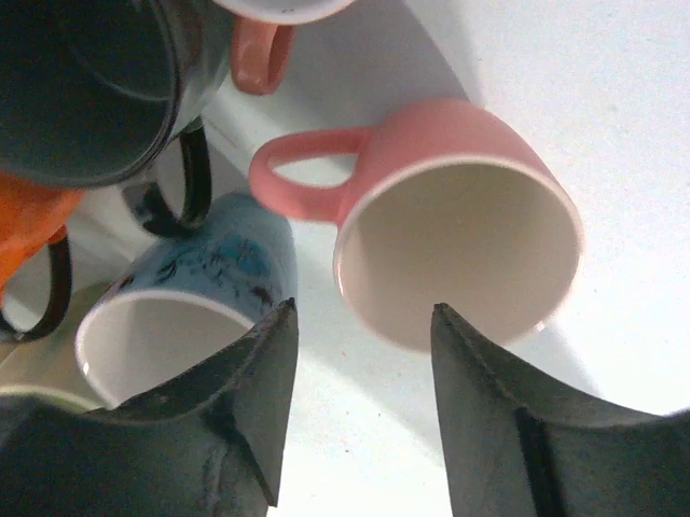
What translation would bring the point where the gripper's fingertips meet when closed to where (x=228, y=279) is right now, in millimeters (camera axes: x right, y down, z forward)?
(-51, -9, 30)

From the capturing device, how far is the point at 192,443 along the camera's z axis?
6.3 centimetres

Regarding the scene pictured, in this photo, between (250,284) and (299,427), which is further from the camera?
(299,427)

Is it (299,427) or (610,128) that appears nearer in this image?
(610,128)

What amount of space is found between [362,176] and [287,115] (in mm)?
95

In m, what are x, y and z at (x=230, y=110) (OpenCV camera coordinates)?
(-0.057, -0.074, 0.234)

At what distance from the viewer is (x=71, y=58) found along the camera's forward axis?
21.6 cm

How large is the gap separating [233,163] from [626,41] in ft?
0.652

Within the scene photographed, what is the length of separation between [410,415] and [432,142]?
26.1 cm

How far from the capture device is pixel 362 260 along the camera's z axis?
0.175 meters

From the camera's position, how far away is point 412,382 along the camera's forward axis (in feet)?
1.094

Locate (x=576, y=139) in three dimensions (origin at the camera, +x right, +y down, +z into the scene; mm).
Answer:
(117, -60, 229)

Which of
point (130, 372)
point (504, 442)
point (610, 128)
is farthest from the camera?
point (610, 128)

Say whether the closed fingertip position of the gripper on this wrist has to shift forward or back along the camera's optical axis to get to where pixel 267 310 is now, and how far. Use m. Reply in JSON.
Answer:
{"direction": "forward", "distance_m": 0.033}

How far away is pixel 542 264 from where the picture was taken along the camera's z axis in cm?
16.0

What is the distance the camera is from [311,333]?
1.025ft

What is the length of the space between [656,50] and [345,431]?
12.55 inches

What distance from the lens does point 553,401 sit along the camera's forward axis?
7.3 cm

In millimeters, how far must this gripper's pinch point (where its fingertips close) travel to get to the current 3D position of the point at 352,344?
172

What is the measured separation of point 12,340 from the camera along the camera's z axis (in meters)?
0.229

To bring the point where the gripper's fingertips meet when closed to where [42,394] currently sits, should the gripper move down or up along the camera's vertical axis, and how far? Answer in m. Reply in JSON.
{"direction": "down", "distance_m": 0.047}

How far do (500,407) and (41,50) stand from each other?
0.743 ft

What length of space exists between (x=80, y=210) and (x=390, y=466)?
0.303m

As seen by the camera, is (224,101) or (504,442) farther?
(224,101)

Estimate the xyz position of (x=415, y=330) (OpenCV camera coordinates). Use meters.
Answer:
(0.027, 0.027, 0.176)

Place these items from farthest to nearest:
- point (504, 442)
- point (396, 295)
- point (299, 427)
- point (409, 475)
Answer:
1. point (409, 475)
2. point (299, 427)
3. point (396, 295)
4. point (504, 442)

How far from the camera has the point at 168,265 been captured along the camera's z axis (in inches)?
7.05
